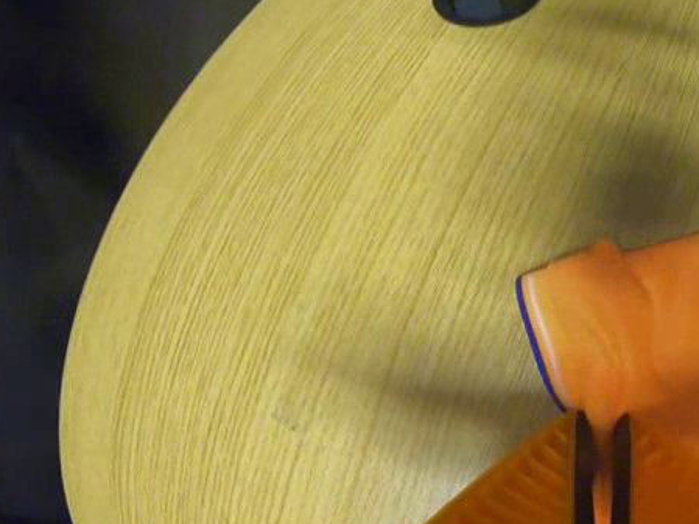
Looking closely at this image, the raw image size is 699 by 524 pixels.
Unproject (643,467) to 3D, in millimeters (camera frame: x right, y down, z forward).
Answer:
(65, 60, 98)

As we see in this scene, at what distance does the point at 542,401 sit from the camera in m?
0.153

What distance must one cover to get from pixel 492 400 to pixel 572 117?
0.125m

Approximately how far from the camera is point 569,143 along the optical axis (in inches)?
6.63

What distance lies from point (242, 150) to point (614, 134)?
17.8 cm

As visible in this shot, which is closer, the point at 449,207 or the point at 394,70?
the point at 449,207

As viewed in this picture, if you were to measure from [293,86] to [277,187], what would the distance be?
6.3cm

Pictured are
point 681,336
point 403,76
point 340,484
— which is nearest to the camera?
point 681,336

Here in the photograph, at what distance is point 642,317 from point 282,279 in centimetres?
14.2

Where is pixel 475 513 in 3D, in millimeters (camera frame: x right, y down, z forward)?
(20, 62, 94)

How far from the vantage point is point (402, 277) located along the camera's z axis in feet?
0.605

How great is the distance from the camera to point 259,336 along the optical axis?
0.211m

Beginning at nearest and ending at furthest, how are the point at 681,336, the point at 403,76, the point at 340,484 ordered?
the point at 681,336 → the point at 340,484 → the point at 403,76

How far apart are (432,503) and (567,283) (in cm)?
10.5

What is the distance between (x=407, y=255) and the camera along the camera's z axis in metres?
0.186

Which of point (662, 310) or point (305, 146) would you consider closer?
point (662, 310)

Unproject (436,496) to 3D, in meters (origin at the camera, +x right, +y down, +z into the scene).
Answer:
(0.021, 0.096, 0.164)

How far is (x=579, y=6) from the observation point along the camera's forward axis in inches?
7.25

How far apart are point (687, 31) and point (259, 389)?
25.5 centimetres

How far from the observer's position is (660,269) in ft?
0.462

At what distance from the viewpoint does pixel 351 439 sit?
18.2cm

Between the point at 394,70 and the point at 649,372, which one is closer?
the point at 649,372

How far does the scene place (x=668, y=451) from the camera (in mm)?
101
